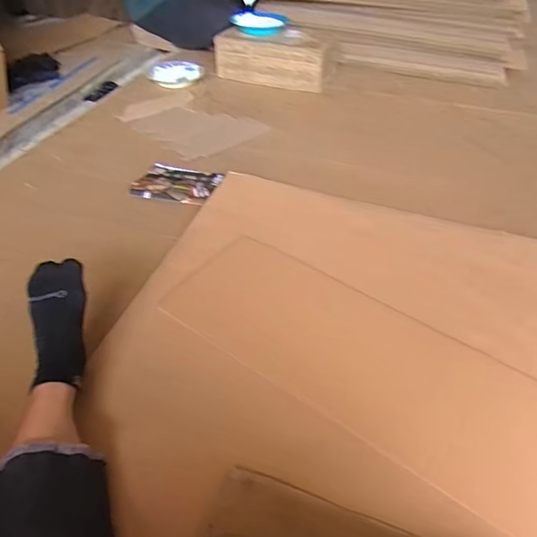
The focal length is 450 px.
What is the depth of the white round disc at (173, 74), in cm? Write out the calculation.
Edge pixels: (149, 74), (204, 74)
True size ≈ 20.4 cm
Apparent size = 204 − 149 = 55 px
Distance from the camera = focal length × true size / apparent size = 450 × 20.4 / 55 = 166.9 cm
